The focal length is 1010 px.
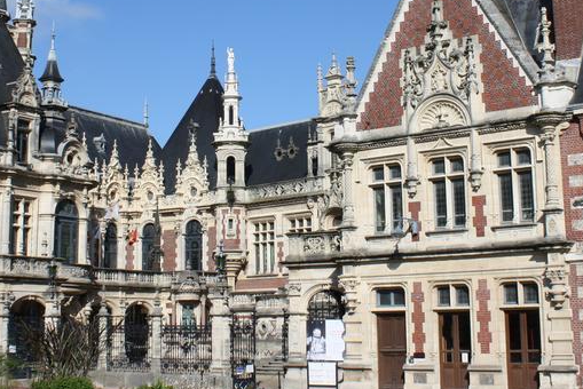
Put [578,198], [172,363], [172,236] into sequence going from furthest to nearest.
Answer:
[172,236]
[172,363]
[578,198]

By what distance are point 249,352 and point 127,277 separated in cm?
1809

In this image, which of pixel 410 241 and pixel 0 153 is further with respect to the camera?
pixel 0 153

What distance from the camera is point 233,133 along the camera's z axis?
5769 centimetres

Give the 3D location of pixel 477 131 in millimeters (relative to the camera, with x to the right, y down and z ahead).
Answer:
(5502, -1893, 29909)

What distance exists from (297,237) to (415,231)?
540 cm

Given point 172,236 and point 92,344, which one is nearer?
point 92,344

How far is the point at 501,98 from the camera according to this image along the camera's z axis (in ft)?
97.2

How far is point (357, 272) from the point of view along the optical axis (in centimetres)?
3196

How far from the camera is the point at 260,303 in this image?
132 ft

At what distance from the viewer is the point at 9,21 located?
74722 mm

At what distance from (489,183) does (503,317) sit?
387cm

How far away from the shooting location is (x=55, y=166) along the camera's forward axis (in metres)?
50.0

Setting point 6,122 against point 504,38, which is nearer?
point 504,38

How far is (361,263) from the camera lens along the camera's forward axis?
3191 centimetres

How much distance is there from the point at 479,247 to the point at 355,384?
5920 mm

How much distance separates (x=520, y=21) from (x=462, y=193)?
620 centimetres

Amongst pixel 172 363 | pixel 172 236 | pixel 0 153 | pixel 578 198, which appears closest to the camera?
pixel 578 198

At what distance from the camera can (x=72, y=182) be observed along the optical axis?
51.0 metres

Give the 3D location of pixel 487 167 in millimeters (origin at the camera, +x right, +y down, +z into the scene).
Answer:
(5758, -803, 29748)

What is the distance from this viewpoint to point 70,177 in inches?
1993

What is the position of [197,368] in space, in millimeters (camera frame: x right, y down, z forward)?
(-2952, 5454, 32006)

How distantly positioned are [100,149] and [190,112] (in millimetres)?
6117
